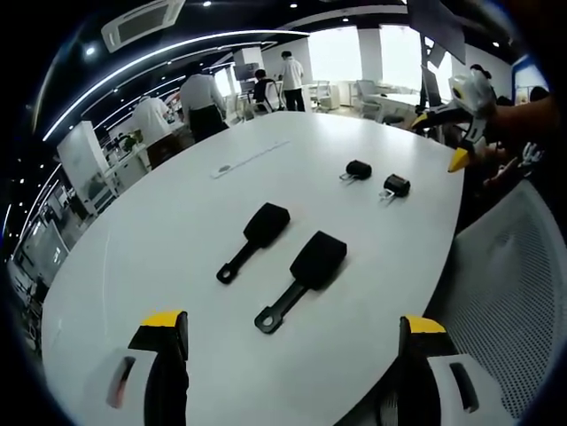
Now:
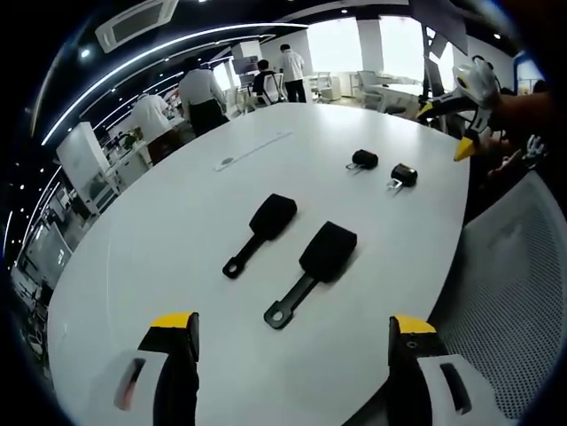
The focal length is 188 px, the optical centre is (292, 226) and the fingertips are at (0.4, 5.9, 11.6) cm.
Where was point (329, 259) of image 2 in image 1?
[319, 267]
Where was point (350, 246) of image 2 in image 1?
[340, 255]
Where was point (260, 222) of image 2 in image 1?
[253, 230]
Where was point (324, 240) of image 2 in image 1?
[314, 249]
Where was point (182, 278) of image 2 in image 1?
[176, 281]
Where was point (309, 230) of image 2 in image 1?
[301, 239]
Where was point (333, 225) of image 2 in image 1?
[324, 235]
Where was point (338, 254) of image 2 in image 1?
[328, 262]
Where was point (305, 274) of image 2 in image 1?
[295, 282]
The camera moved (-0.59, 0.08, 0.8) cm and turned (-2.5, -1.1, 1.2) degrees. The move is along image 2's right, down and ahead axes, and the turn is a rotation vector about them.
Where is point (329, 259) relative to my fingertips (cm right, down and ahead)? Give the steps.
Match in image 1: (319, 267)
Lens distortion: small
With the camera's turn undone = (319, 267) rotated by (2.5, 1.1, -1.2) degrees = (323, 258)
Disparity in x = 323 - 329 = -6 px, too small to triangulate
Depth ≈ 22.9 cm
Right of the camera = (x - centre x) * depth / focal length = (329 - 292) * 22.9 / 188 = 4.5 cm
Down from the camera = (y - centre y) * depth / focal length = (259 - 226) * 22.9 / 188 = 4.0 cm
Offset = (right, down, depth) - fingertips = (4.5, 4.0, 22.9) - (0.4, 5.9, 11.6) = (4.1, -1.9, 11.3) cm
Between the fingers? no
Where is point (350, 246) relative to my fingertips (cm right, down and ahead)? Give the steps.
Match in image 1: (340, 255)
Lens distortion: small
With the camera's turn undone = (340, 255) rotated by (2.5, 1.1, -1.2) degrees = (344, 246)
Disparity in x = 344 - 350 = -6 px, too small to triangulate
Depth ≈ 23.7 cm
Right of the camera ≈ 7.6 cm
Down from the camera ≈ 2.6 cm
Offset = (right, down, depth) - fingertips = (7.6, 2.6, 23.7) - (0.4, 5.9, 11.6) = (7.2, -3.3, 12.1) cm
Between the fingers? no
